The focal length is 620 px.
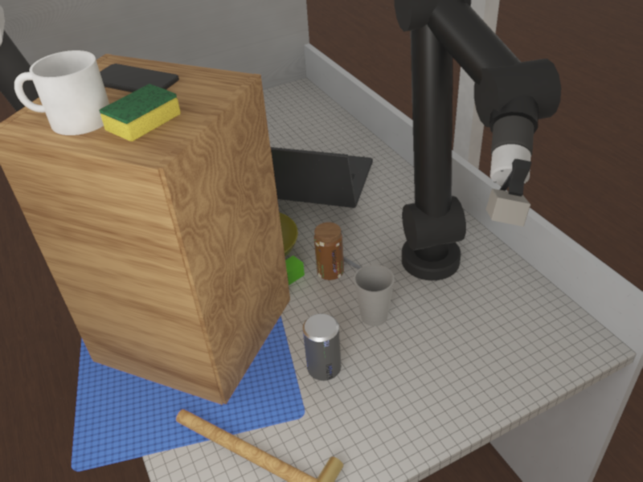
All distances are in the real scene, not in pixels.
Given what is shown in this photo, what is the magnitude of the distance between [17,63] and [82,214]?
51.4 centimetres

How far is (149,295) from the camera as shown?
39.75 inches

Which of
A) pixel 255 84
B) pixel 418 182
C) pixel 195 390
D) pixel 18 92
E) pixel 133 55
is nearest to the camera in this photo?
pixel 18 92

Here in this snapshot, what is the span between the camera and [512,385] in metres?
1.145

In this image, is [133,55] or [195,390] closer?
[195,390]

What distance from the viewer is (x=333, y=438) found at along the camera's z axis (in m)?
1.084

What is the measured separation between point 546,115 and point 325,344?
1.790ft

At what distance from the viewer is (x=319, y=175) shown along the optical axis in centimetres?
148.8

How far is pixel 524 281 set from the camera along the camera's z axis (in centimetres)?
134.6

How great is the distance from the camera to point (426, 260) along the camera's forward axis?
4.467 ft

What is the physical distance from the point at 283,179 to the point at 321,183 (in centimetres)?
9.7

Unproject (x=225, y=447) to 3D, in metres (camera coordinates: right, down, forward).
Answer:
(-0.165, 0.356, 1.070)

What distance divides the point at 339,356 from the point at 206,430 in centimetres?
27.1

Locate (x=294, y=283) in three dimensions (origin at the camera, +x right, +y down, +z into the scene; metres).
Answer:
(-0.060, 0.095, 1.382)

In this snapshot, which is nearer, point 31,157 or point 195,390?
point 31,157

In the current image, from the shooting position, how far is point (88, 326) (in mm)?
1160

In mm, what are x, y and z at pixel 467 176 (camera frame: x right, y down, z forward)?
(349, -155, 1487)

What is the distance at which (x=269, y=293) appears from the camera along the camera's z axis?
123.1 cm

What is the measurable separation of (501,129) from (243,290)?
51.9cm

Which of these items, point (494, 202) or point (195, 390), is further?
point (195, 390)

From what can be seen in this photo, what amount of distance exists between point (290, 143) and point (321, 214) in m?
0.361

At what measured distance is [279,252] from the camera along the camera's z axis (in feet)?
4.045

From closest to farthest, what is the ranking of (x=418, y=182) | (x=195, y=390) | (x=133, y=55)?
(x=195, y=390), (x=418, y=182), (x=133, y=55)
